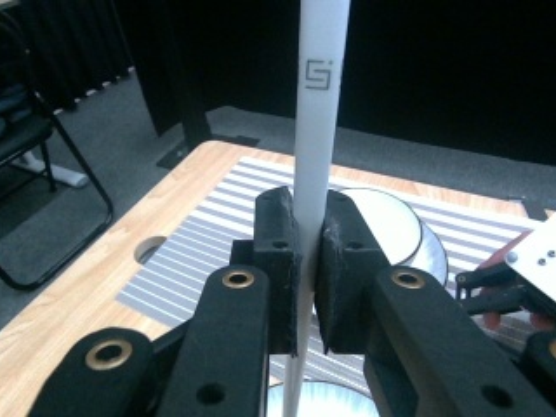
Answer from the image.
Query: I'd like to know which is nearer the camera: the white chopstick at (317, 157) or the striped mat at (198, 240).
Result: I'd say the white chopstick.
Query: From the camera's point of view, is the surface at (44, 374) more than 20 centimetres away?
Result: Yes
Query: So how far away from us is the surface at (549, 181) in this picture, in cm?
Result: About 131.8 centimetres from the camera.
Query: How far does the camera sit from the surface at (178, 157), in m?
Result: I'd estimate 1.706 metres.
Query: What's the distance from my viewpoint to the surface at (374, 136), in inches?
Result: The surface at (374, 136) sits about 62.8 inches away.
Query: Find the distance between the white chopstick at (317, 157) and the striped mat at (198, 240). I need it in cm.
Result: It comes to 42.1 centimetres.
